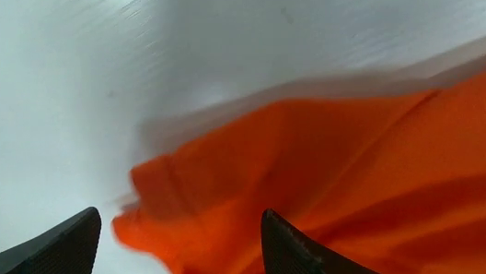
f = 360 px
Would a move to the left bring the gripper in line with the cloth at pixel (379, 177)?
No.
